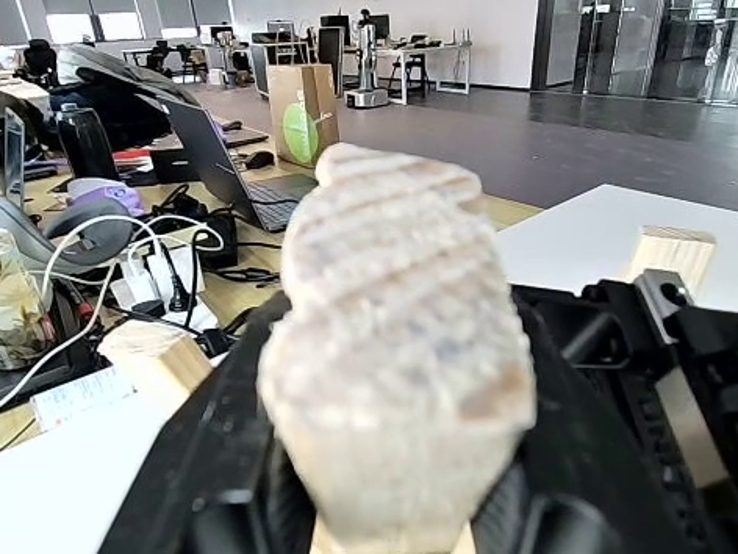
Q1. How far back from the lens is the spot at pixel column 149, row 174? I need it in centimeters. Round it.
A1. ~133 cm

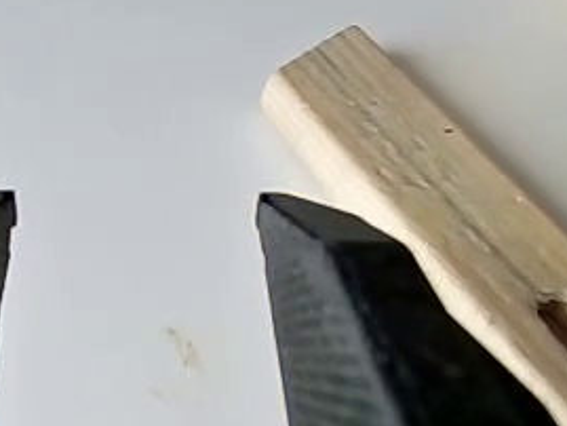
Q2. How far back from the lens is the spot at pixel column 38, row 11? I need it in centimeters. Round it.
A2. ~23 cm

